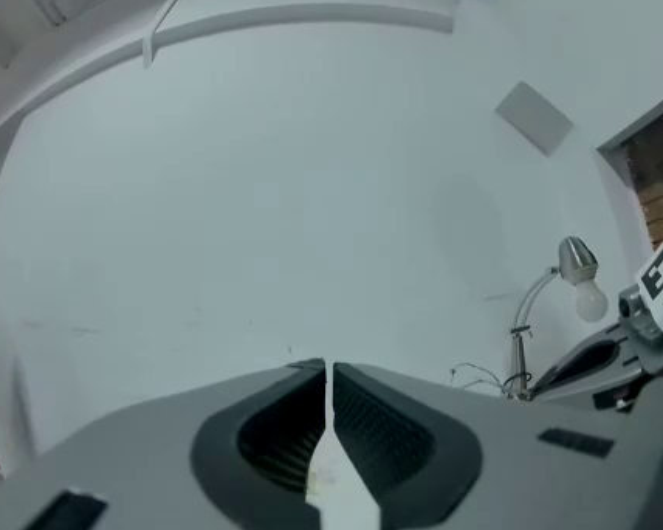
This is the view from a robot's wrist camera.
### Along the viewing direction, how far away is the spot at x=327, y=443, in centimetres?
Approximately 41.1 cm.

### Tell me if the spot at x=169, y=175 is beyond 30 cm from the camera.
yep

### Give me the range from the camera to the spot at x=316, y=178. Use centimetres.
It's about 50.0 cm away.

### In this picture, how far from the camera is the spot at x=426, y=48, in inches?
Maybe 24.0 in.

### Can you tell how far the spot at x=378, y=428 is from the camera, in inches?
Close to 3.0 in.

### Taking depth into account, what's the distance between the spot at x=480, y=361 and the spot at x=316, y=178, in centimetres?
I get 54.6 cm.

